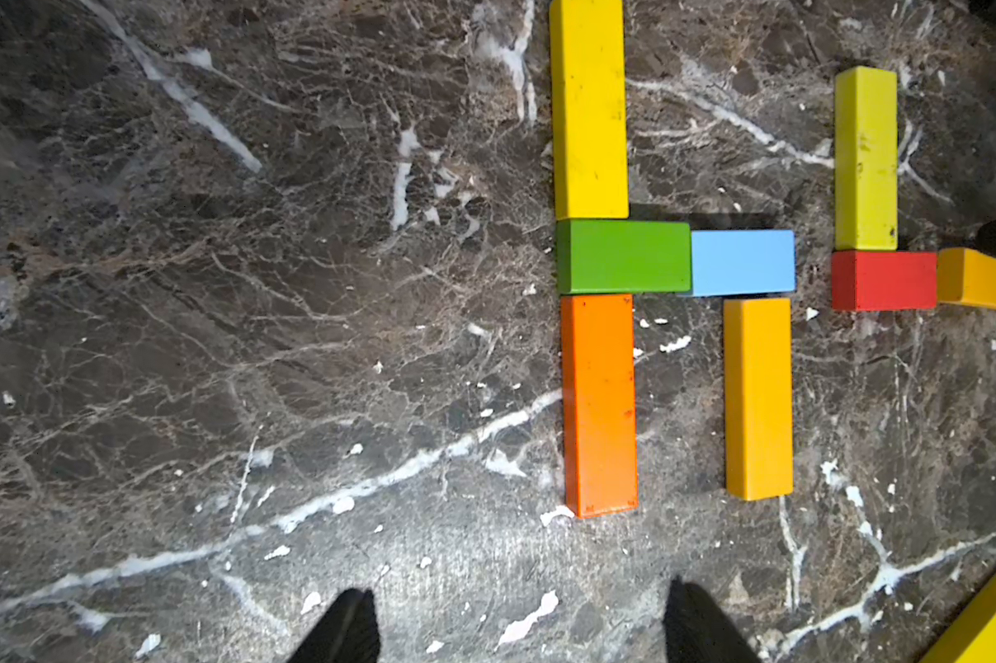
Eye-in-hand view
1. what's the side-to-side gap from the fingers to the short red block at <881, 279>
Measure in centimetres. Use a full sentence.
The off-center distance of the short red block at <881, 279> from the gripper centerline is 19.4 cm right.
2. The blue block at <743, 262>, left of the hand or right of it? Use a full sentence.
The blue block at <743, 262> lies to the gripper's right.
3. Looking down from my wrist, is the green block at <617, 256> off to my left? (Y/N)
N
4. How far are the pincers' tips from the orange block at <595, 317> (centimetres)? Use a full sentence.
The gap from the gripper tips to the orange block at <595, 317> is around 15.3 cm.
5. Determine if the end effector, advanced 10 cm along its pointing direction, would still be short of the short red block at <881, 279>. (Y/N)
Y
